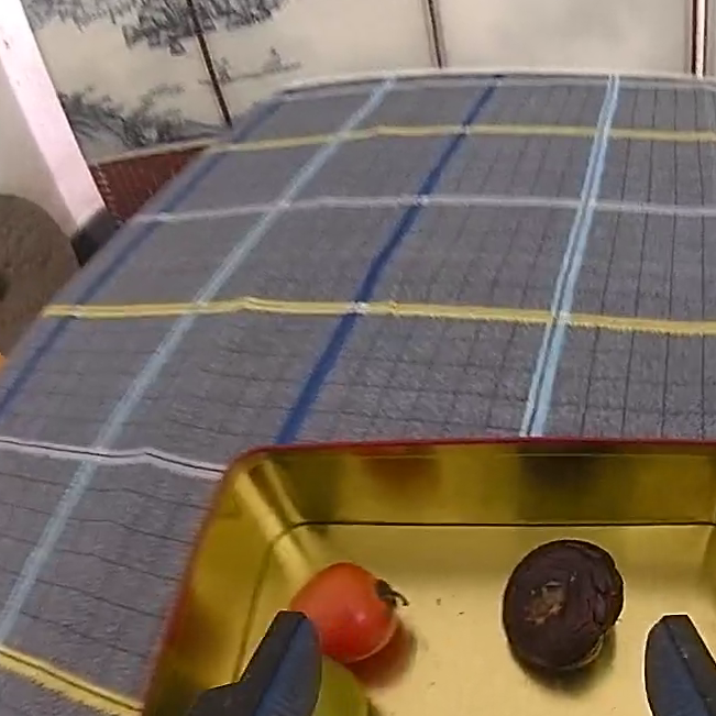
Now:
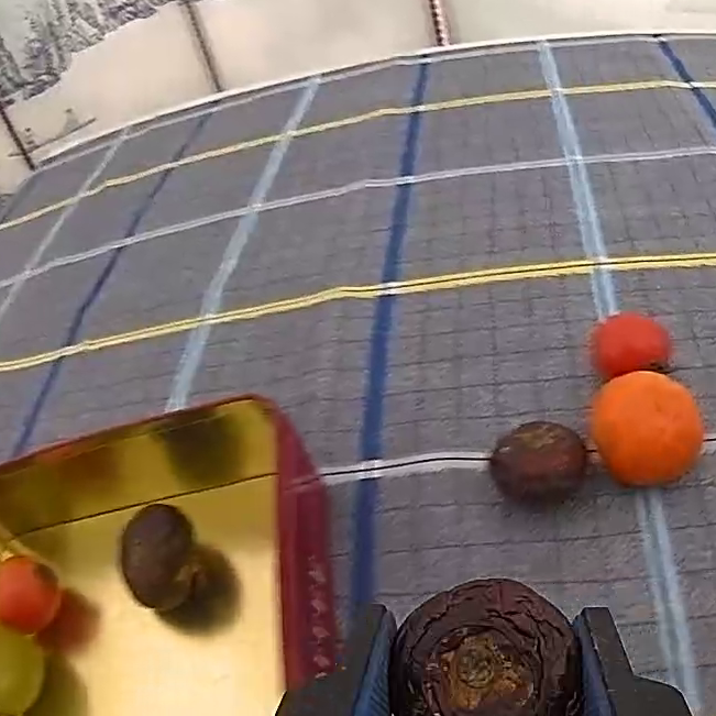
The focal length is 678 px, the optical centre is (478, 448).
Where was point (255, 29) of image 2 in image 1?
[496, 11]
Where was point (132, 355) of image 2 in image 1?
[461, 335]
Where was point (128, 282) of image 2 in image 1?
[434, 246]
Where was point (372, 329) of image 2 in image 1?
out of view
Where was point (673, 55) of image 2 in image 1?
out of view
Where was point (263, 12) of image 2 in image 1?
out of view
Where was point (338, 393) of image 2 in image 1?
out of view
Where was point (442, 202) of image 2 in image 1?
out of view
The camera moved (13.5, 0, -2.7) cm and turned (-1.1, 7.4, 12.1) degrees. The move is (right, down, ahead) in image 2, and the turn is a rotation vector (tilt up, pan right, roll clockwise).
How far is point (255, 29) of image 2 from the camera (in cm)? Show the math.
In image 1: (496, 11)
Lens distortion: too large to triangulate
Depth ≈ 93.8 cm
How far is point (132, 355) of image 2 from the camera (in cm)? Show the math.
In image 1: (461, 335)
Lens distortion: too large to triangulate
Depth ≈ 34.5 cm
